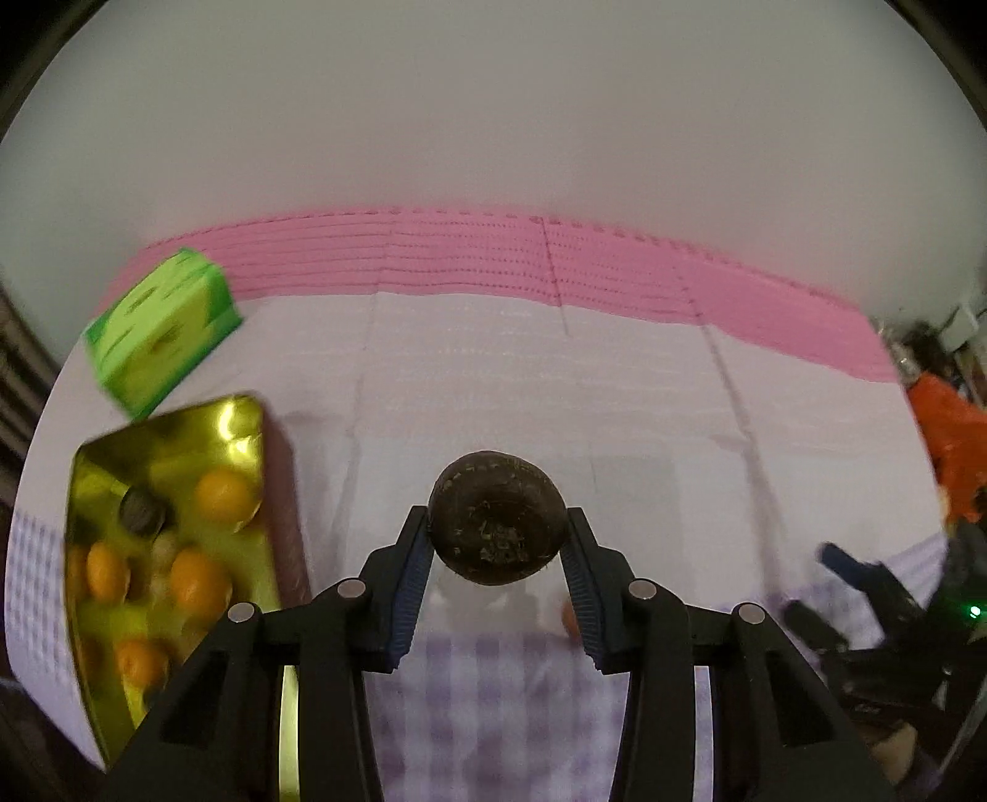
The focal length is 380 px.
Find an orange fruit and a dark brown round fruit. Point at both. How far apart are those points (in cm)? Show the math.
Orange fruit: pixel (200, 583), depth ≈ 13.9 cm
Dark brown round fruit: pixel (498, 519), depth ≈ 10.0 cm
Offset across the image ≈ 16.5 cm
Depth offset = 13.9 − 10.0 = 3.9 cm
Straight-line distance = √(offset across the image² + depth offset²) = √(16.5² + 3.9²) = 17.0 cm
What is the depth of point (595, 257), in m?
0.361
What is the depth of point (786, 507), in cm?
23.3
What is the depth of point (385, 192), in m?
0.352
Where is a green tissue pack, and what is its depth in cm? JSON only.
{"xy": [186, 321], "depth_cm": 21.2}
